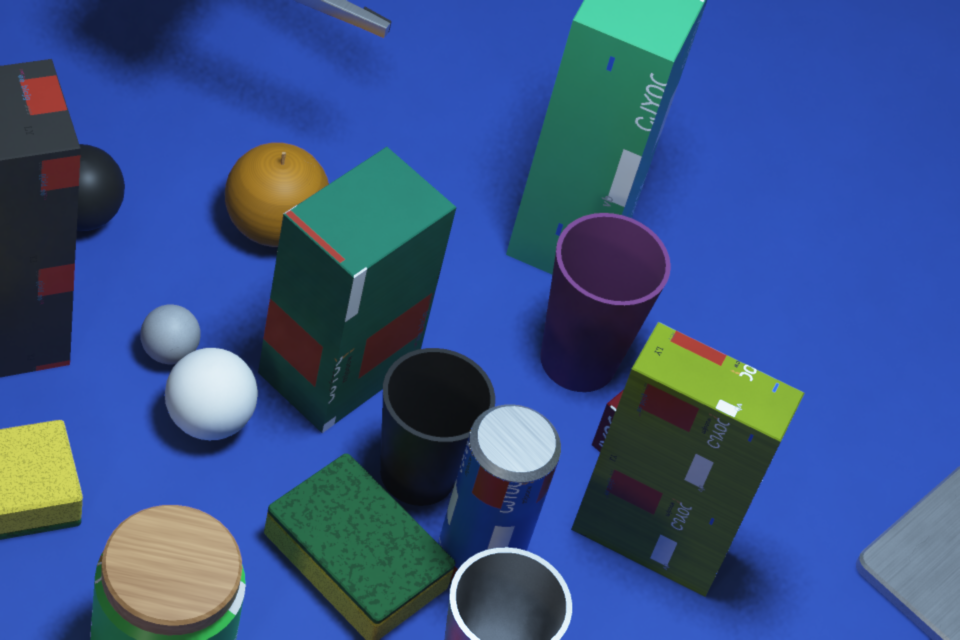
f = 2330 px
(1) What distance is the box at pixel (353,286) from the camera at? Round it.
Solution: 1.3m.
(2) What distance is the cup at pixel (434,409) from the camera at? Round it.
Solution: 1.4m.
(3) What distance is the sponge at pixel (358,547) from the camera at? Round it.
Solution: 1.4m.
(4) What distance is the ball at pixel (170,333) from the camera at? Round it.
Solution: 1.5m.
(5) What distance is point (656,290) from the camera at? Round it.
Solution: 1.4m.
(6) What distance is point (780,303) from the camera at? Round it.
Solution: 1.6m.
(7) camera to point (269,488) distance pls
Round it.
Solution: 1.4m.
